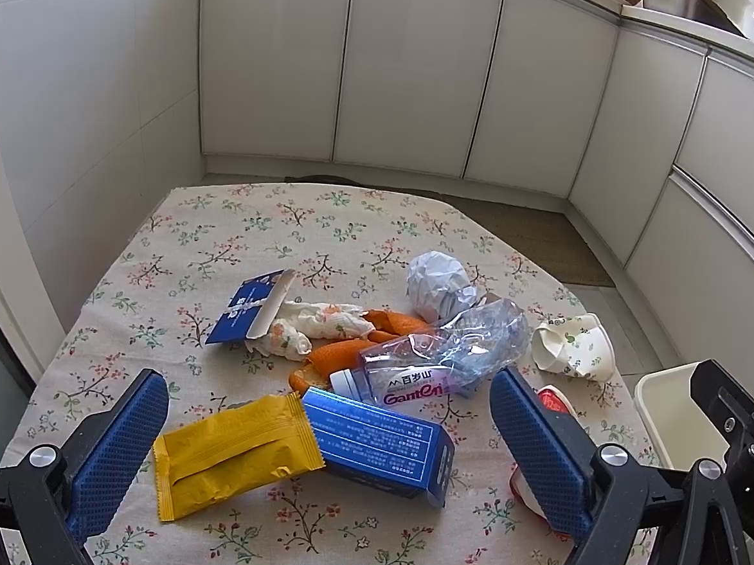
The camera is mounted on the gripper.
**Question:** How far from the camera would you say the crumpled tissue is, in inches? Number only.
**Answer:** 14.6

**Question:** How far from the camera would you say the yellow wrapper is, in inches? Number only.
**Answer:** 9.6

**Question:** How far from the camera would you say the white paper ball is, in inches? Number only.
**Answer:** 15.2

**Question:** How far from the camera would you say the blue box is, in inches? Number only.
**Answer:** 10.2

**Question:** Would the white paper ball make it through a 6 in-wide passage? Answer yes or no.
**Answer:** Yes

